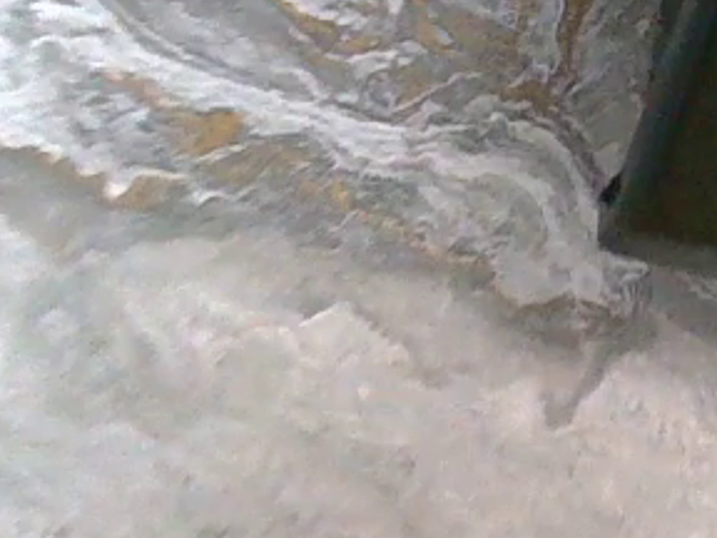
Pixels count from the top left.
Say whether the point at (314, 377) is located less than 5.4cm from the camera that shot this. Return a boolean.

false

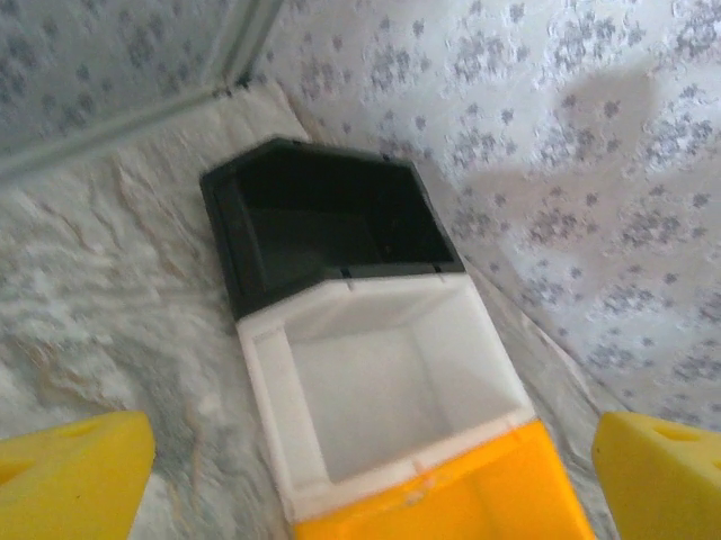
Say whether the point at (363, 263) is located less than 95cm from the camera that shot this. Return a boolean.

true

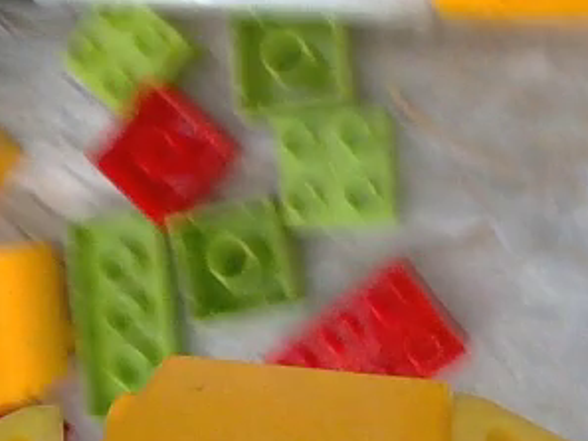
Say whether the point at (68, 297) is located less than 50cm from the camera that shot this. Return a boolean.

true

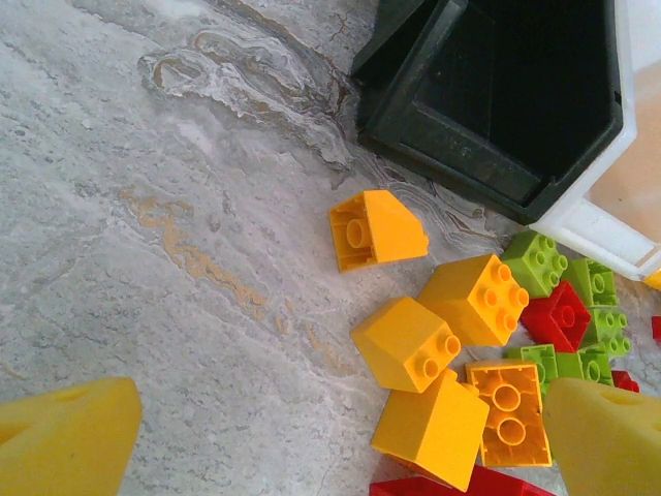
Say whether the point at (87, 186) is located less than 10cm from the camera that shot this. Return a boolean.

false

